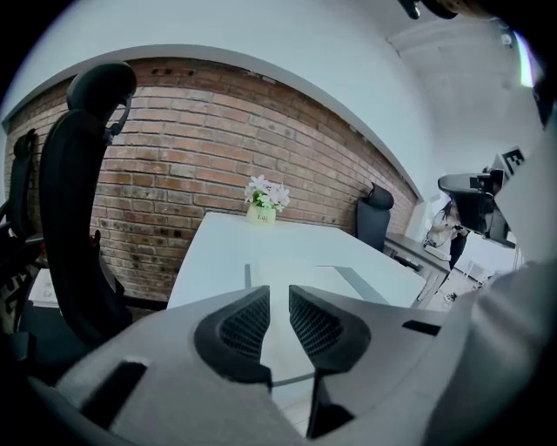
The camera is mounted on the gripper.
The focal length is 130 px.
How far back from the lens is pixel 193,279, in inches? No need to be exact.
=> Roughly 8 in.
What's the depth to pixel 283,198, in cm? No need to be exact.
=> Roughly 53 cm.
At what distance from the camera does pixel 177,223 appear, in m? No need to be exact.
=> Roughly 0.55 m.
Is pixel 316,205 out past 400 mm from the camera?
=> Yes.
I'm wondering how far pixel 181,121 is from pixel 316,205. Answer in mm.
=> Roughly 846 mm.
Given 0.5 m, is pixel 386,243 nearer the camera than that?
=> No.
